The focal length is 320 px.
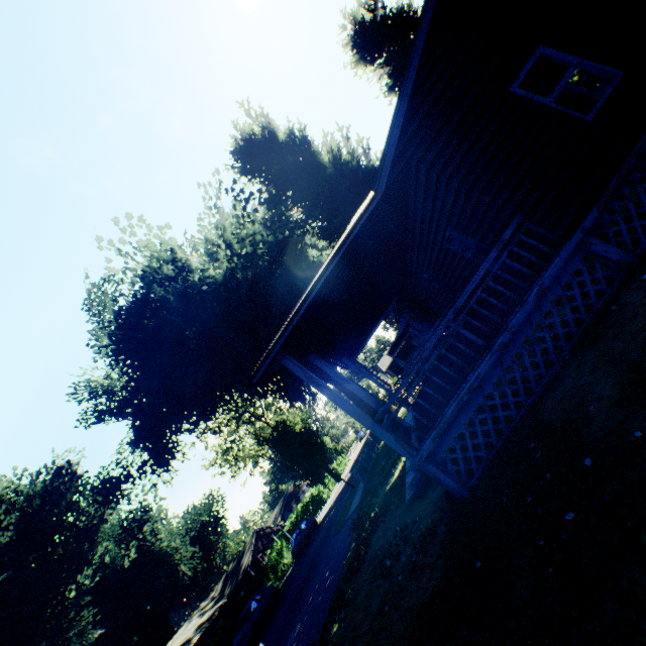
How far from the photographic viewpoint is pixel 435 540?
19.2 ft

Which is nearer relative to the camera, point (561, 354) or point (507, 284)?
point (561, 354)

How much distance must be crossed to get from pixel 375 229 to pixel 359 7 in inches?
809

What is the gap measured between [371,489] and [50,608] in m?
33.0

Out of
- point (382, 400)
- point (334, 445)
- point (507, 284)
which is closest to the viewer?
point (507, 284)

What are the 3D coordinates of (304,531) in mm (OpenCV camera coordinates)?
(-1789, 19964, 30938)

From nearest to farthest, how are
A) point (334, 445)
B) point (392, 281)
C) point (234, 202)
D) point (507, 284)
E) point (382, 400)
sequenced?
point (507, 284), point (392, 281), point (234, 202), point (382, 400), point (334, 445)

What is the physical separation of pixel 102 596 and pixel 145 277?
41.1 m

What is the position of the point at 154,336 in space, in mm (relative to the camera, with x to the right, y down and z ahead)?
(-11878, 963, 22828)

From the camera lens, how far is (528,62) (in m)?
6.35

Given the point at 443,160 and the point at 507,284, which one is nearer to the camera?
the point at 443,160

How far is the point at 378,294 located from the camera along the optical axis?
1247 centimetres

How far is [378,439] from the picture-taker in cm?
2922

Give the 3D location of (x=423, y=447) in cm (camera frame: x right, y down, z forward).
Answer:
(187, 232, 602)

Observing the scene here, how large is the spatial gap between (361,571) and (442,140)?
35.6 feet

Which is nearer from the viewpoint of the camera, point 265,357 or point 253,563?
point 265,357

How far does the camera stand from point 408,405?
13266 millimetres

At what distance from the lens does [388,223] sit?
8.17 m

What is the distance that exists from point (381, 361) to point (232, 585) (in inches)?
1763

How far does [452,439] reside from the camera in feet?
19.7

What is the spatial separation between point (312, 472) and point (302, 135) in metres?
22.9

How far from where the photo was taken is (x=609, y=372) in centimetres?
428

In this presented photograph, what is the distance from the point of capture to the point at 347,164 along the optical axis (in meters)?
18.9
